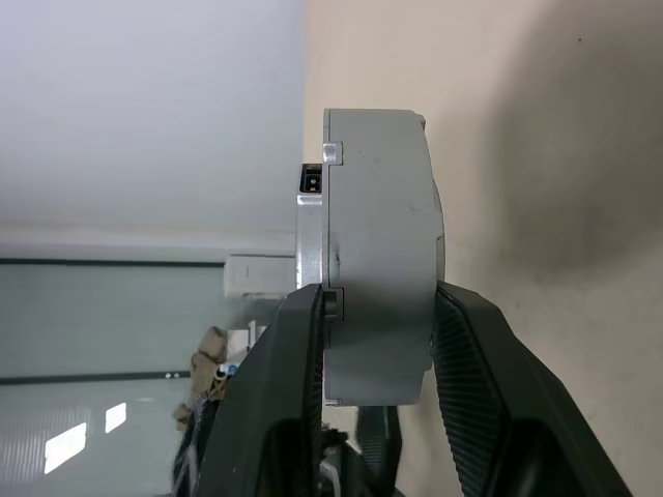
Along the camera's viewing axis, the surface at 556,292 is 15.3 cm out.
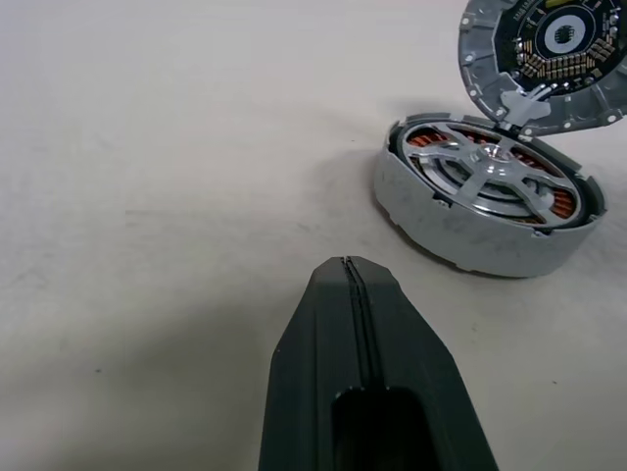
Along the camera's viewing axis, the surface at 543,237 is 13.4 cm out.
